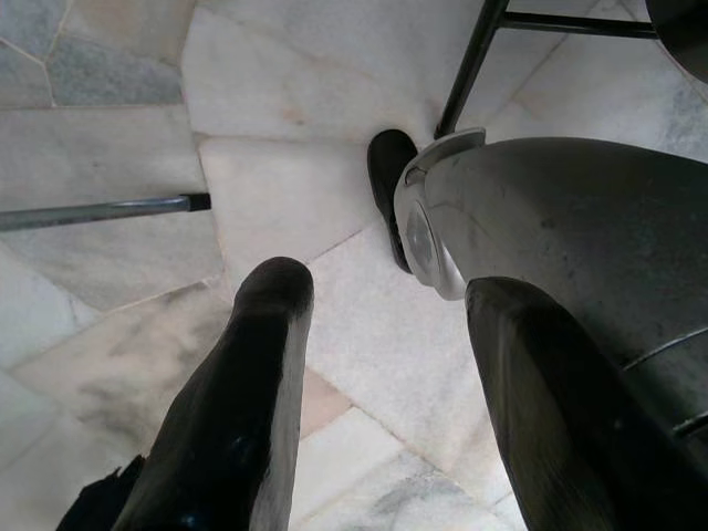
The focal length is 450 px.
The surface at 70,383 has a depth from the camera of 66 centimeters.
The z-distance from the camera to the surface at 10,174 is 59 centimeters.
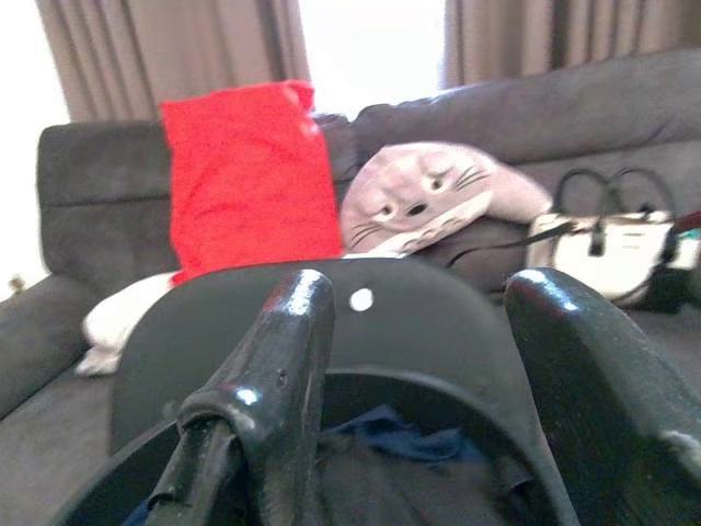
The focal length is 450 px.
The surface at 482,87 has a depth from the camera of 112 centimeters.
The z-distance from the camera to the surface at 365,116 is 115 centimeters.
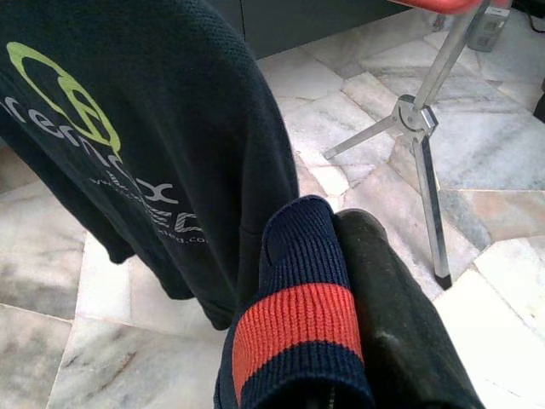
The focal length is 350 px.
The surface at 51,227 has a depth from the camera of 87 centimeters.
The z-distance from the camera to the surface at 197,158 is 13 centimeters.
